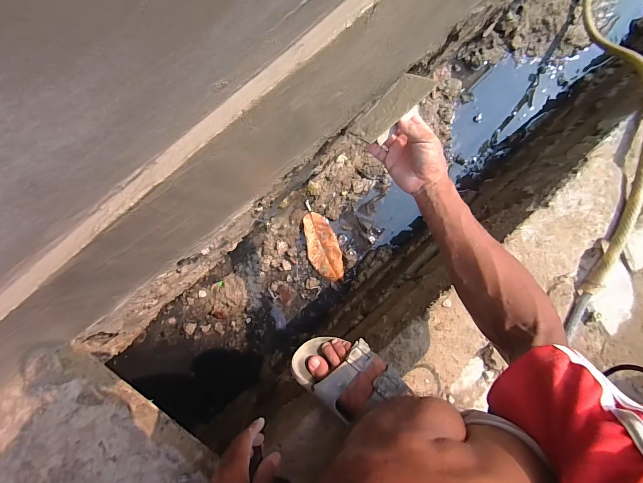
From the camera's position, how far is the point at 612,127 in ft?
1.84

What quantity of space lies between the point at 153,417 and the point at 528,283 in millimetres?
546

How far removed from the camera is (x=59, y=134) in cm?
17.3

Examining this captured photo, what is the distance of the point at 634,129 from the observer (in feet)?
1.79

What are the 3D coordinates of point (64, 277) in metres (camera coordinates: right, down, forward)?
(-0.226, 0.031, 0.269)

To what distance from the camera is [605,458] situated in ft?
0.59

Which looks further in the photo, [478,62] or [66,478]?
[478,62]

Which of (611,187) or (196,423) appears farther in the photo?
(196,423)

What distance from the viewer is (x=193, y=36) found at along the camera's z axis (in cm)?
18.2

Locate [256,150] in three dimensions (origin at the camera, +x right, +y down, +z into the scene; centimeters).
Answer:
(-7.3, -10.1, 34.0)

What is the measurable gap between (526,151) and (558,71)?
1.097 ft

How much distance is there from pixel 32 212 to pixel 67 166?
43 millimetres

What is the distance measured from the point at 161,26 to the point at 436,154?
0.34m

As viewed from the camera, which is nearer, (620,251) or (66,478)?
(66,478)

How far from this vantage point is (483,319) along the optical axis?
0.39 meters

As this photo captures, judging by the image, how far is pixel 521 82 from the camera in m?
0.89

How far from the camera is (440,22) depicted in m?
0.42

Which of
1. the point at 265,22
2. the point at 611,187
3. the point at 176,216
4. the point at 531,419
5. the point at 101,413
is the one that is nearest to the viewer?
the point at 265,22

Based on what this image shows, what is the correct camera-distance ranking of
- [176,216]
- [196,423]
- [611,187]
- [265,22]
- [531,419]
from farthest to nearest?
[196,423] → [611,187] → [176,216] → [531,419] → [265,22]

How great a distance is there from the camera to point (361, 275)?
86.8 cm

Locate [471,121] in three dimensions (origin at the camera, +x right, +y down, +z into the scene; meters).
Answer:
(0.434, -0.345, 0.884)

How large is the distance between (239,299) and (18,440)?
0.50 metres

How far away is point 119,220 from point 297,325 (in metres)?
0.69
